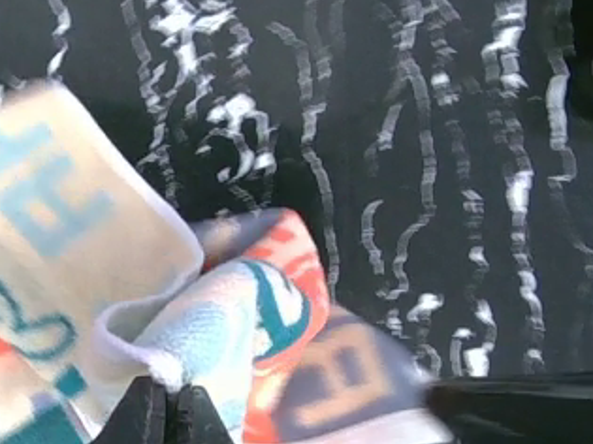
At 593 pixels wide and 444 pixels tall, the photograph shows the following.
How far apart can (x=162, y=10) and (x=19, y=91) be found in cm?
8.6

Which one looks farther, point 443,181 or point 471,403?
point 443,181

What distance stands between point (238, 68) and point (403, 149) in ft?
0.353

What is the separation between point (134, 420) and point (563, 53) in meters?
0.465

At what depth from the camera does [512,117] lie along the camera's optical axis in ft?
1.571

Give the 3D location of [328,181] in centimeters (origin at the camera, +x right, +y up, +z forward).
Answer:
(1.6, 2.1, 40.3)

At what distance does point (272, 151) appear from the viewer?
38.8 cm

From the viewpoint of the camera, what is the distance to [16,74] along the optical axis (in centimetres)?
32.6

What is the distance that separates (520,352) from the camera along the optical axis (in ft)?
1.490

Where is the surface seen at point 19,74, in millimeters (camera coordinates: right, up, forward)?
(-125, 68, 327)

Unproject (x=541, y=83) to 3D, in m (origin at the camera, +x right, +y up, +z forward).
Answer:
(0.150, 0.084, 0.496)

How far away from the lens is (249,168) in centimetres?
38.0

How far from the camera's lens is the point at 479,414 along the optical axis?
26.0cm

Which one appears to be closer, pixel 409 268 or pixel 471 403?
pixel 471 403

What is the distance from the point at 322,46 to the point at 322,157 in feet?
0.201

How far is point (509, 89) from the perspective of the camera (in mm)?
481

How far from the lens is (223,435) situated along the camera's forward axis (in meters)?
0.105

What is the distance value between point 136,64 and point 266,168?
8.3 centimetres

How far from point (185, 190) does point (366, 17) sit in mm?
153

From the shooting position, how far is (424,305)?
423 millimetres
